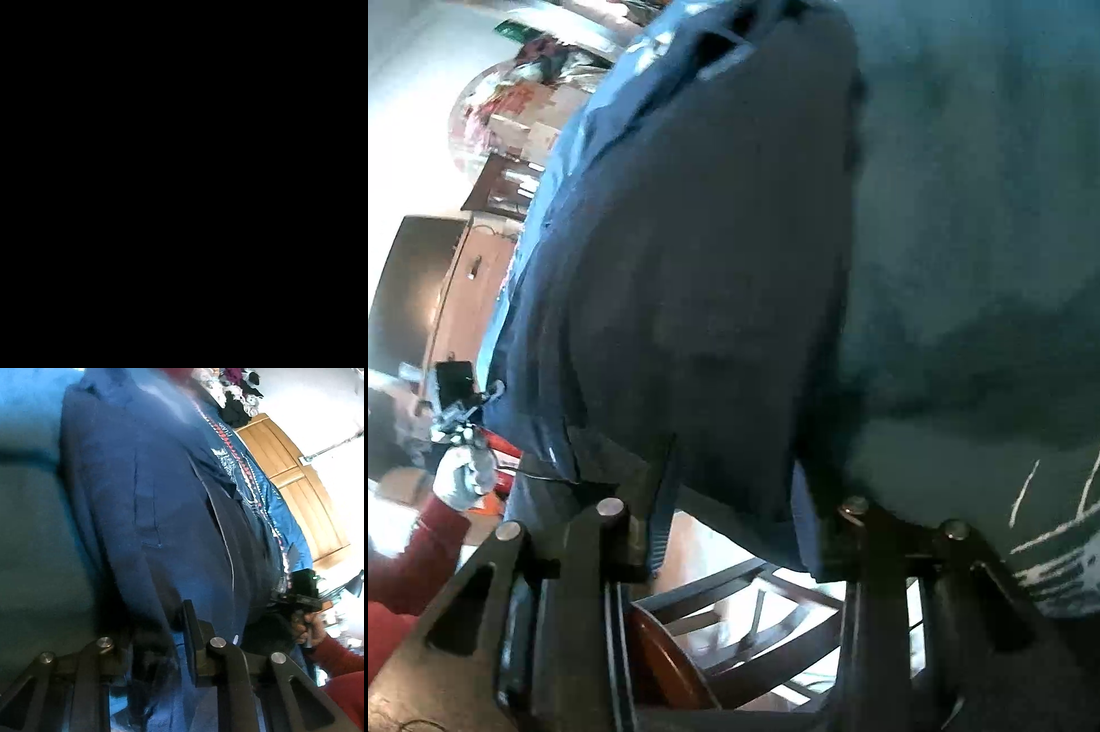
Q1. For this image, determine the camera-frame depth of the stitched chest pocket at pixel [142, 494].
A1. 6.2 inches.

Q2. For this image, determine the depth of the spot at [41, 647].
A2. 2.6 inches.

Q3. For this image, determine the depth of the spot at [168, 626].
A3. 4.4 inches.

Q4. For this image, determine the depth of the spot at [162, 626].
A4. 4.2 inches.

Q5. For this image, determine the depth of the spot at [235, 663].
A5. 2.5 inches.

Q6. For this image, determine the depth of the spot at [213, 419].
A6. 48.9 inches.

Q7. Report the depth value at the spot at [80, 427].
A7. 4.9 inches.

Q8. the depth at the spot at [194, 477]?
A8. 11.5 inches.

